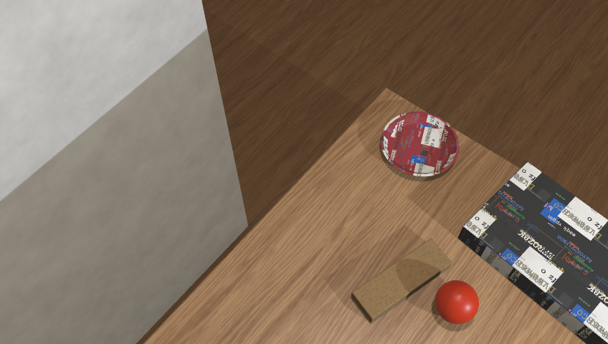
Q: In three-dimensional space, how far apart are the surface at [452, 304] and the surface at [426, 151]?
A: 20.1 centimetres
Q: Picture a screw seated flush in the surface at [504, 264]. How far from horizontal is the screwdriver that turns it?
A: 1 degree
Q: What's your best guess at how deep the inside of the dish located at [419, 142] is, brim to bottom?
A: 1.0 centimetres
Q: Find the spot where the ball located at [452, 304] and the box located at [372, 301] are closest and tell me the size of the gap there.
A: 1.5 centimetres
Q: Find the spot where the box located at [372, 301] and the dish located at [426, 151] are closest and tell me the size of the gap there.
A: 7.6 centimetres
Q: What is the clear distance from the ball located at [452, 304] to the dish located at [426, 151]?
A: 12.8 centimetres
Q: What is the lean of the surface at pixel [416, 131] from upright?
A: 90 degrees
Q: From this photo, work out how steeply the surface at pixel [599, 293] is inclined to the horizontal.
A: 0 degrees
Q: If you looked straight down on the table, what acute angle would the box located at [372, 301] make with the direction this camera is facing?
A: 57 degrees
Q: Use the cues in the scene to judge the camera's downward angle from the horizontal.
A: 59 degrees
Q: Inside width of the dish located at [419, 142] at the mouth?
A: 8.5 centimetres
